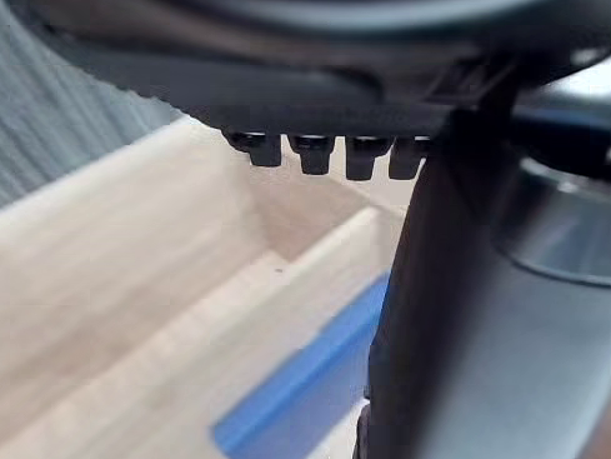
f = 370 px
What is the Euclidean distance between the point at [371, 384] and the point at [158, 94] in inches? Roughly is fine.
3 inches
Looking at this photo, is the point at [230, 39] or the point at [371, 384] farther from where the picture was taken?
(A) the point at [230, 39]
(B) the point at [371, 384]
B
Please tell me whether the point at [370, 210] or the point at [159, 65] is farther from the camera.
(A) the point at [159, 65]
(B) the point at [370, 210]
B
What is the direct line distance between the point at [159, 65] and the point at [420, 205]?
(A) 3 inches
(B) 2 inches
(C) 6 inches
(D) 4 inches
B
